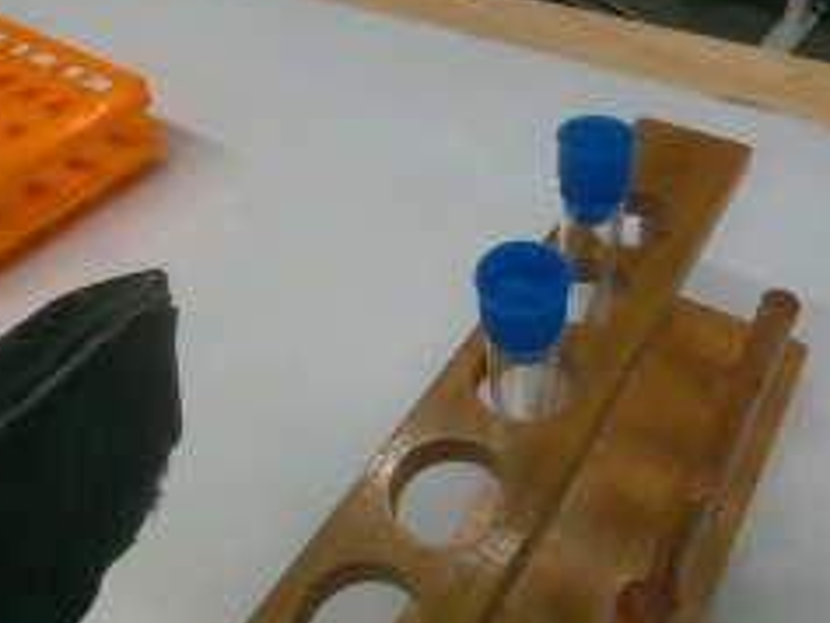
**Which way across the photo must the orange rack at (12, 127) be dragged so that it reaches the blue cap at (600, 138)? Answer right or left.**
right

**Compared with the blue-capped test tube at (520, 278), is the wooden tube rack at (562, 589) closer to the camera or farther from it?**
farther

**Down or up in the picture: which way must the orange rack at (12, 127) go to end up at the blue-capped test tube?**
down

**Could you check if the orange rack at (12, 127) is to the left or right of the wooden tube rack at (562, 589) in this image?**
left

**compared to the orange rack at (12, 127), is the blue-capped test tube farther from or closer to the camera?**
closer

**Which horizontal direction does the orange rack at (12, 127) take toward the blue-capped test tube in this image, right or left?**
right

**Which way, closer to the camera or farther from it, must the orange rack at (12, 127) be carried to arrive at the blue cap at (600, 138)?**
closer

